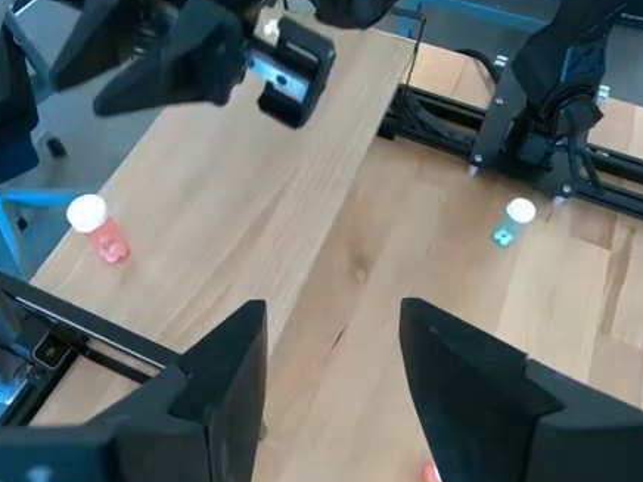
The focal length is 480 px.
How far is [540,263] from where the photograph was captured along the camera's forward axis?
55.4cm

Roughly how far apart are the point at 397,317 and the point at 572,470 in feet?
1.536

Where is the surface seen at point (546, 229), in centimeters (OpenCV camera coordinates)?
(26.5, -1.4, 57.7)

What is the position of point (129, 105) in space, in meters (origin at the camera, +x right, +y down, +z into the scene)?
(-0.094, -0.066, 0.227)

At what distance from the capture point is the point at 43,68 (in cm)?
106.1

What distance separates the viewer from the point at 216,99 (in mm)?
274

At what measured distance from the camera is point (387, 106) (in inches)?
18.31

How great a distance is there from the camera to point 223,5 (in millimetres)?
245

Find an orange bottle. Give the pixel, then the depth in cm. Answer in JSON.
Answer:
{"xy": [99, 229], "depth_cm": 33.2}

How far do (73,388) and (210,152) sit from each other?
275 millimetres

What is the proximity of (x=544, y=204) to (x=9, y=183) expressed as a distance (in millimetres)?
1607

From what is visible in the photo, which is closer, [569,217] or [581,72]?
[581,72]

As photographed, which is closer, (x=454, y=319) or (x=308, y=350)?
(x=454, y=319)

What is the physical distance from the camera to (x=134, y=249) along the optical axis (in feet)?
1.237

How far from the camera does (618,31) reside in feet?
7.067

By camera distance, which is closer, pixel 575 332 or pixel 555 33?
pixel 555 33

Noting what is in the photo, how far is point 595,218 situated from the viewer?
586mm

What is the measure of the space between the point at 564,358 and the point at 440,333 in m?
0.483
